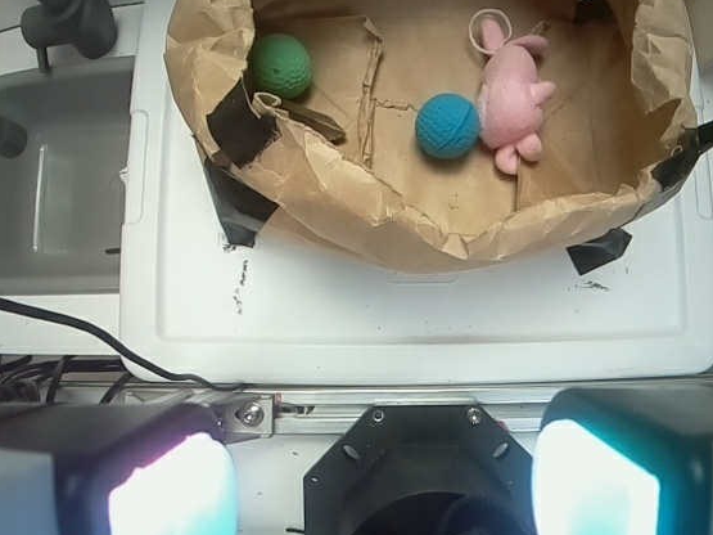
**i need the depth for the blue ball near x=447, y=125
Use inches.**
roughly 10 inches

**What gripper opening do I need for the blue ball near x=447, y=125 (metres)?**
roughly 0.04 metres

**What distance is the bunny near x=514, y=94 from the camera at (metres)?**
roughly 0.25 metres

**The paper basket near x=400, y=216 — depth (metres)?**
roughly 0.16 metres

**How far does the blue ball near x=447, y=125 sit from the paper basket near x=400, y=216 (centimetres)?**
roughly 13 centimetres

